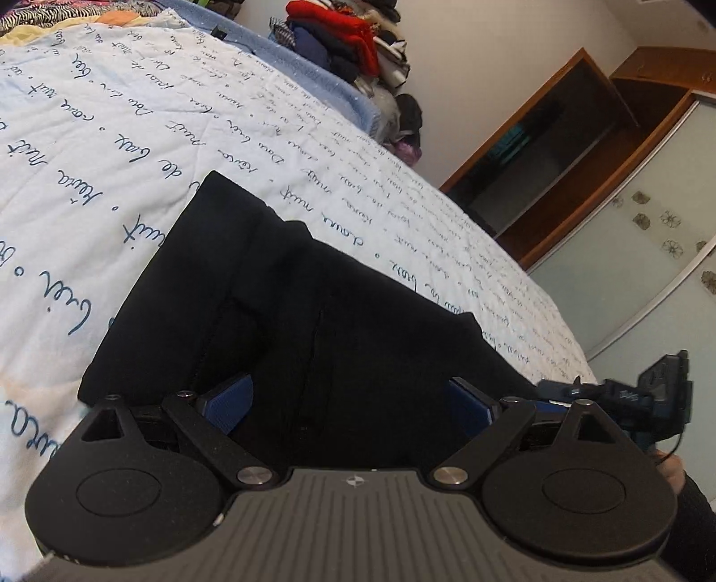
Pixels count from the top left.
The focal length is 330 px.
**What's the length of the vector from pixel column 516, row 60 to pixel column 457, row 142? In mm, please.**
about 869mm

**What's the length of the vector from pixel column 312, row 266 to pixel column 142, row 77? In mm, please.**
about 310mm

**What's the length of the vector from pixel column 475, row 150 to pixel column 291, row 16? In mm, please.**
about 1681mm

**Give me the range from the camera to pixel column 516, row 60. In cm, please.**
about 180.7cm

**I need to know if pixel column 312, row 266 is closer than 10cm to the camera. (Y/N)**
N

